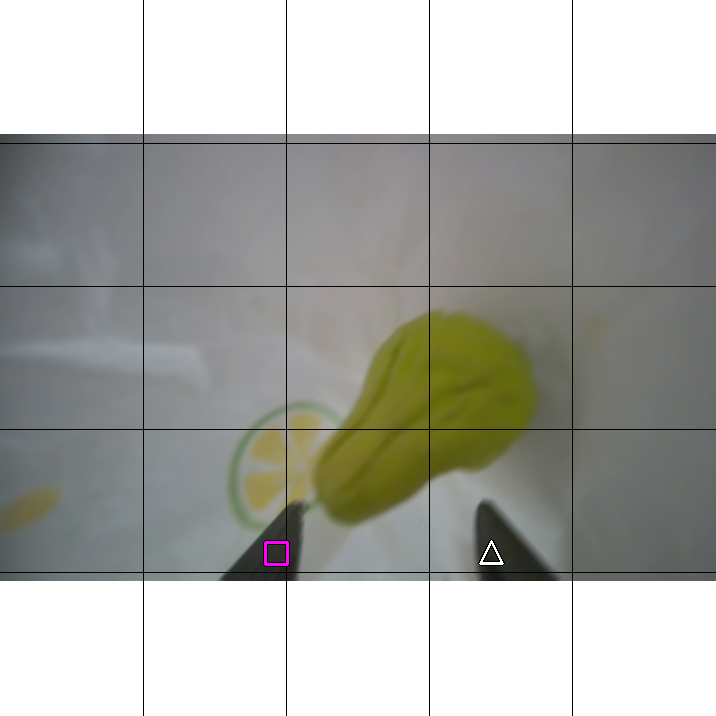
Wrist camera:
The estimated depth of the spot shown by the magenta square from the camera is 7.2 cm.
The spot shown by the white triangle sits 7.8 cm from the camera.
